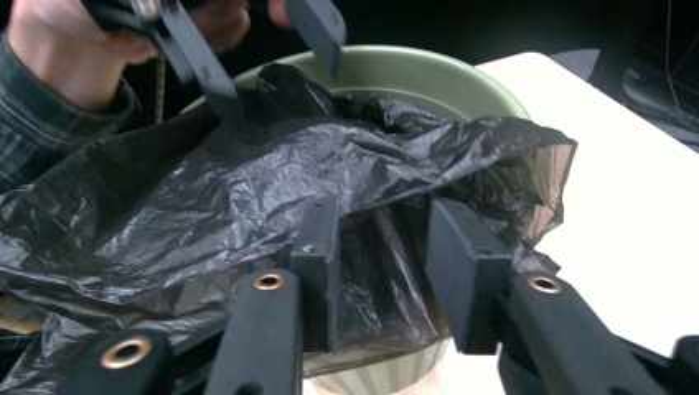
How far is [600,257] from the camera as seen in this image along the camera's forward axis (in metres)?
0.338

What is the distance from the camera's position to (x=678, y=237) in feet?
1.118

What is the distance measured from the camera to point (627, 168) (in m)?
0.406

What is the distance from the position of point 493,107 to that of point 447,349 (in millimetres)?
204

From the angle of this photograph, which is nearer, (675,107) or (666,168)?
(666,168)

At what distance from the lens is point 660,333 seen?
11.32 inches

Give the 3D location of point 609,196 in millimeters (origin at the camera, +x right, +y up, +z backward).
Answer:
(280, 1, -383)

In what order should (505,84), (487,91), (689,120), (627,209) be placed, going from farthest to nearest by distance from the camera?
(689,120) > (505,84) > (627,209) > (487,91)

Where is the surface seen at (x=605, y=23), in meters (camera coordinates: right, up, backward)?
(0.981, 0.664, -1.359)

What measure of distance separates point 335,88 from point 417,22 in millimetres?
1100

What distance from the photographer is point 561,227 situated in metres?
0.365

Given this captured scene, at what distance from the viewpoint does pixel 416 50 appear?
0.245m

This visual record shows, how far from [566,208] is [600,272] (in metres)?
0.078

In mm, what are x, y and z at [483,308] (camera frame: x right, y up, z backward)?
(28, -23, -74)

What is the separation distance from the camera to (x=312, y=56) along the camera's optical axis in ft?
0.868

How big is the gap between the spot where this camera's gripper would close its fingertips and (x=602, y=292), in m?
0.307

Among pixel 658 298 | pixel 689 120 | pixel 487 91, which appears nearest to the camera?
pixel 487 91

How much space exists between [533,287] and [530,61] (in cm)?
62.4

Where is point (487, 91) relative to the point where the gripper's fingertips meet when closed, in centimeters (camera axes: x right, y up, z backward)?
(7.3, 6.9, -9.9)

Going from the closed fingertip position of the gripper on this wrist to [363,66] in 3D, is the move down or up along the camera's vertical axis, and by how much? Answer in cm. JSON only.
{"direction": "up", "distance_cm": 10.4}

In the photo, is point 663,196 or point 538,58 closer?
point 663,196

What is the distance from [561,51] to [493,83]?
1549 mm

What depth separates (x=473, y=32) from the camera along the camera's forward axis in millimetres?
1295

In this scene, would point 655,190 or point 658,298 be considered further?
point 655,190

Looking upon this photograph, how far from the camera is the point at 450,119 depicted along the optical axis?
0.249 meters

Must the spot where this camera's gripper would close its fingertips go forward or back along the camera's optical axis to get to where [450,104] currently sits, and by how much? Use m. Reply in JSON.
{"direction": "forward", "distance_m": 0.131}

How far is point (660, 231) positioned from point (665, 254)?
27mm
